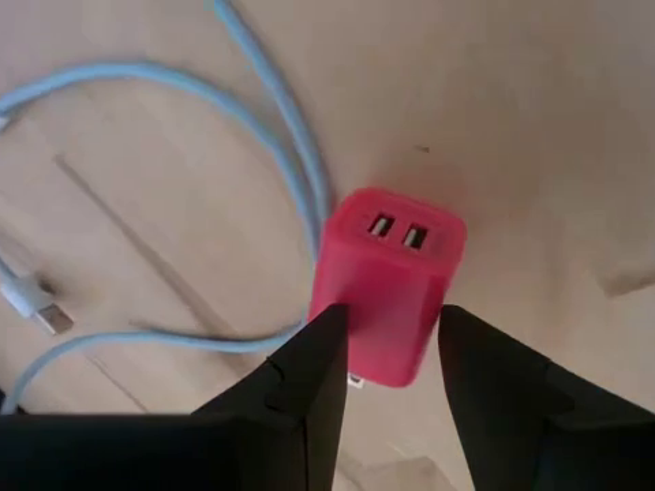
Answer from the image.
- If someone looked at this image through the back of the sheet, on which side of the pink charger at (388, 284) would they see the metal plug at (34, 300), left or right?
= right
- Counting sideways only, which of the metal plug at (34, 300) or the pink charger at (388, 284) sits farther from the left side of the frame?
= the pink charger
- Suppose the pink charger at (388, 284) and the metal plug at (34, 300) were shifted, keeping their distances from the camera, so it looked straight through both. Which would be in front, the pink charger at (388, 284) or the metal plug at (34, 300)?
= the pink charger
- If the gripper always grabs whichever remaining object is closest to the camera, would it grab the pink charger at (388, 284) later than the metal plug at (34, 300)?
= no
